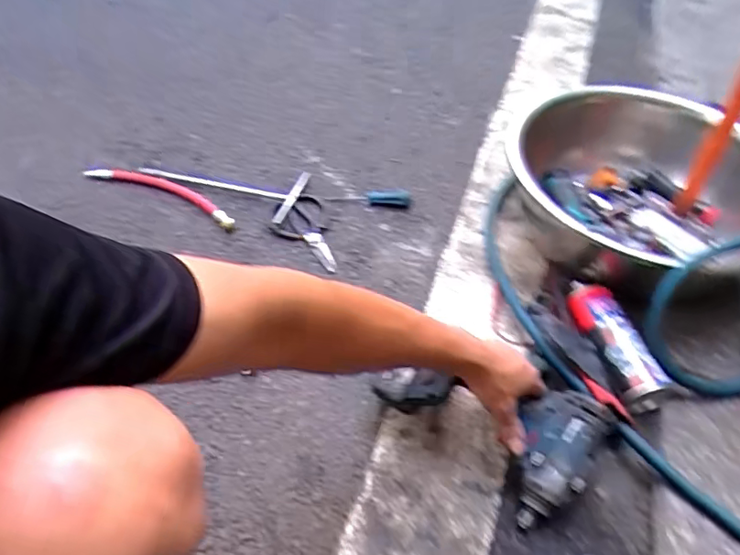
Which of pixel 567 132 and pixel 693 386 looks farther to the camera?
pixel 567 132

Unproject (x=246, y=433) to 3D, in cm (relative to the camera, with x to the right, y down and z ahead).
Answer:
(-15.0, 19.0, 65.9)

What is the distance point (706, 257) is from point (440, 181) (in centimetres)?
42.8

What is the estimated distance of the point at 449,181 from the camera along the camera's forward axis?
0.919m

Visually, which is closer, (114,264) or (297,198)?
(114,264)

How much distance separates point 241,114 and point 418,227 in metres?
0.483

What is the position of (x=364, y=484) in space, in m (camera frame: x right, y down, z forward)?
(-0.007, 0.237, 0.619)

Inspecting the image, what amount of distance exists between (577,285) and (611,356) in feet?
0.418

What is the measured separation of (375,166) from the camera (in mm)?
993

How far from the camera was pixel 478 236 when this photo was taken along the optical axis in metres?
0.877

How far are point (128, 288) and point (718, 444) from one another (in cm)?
67.8

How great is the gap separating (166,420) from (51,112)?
1086 millimetres

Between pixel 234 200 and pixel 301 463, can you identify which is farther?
pixel 234 200

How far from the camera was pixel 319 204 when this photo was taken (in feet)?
3.002

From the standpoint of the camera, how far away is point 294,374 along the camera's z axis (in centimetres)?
71.9

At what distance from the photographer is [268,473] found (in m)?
0.628

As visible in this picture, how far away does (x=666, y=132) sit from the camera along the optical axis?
36.51 inches

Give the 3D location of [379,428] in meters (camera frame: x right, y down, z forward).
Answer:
(0.012, 0.184, 0.662)

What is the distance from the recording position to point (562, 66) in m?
1.229

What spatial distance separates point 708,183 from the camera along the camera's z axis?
0.833 metres

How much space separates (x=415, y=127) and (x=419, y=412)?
0.628m

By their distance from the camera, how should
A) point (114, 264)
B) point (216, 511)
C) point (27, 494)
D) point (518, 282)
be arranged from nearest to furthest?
point (27, 494), point (114, 264), point (216, 511), point (518, 282)

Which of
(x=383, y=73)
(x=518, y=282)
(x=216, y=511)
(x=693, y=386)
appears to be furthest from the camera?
(x=383, y=73)
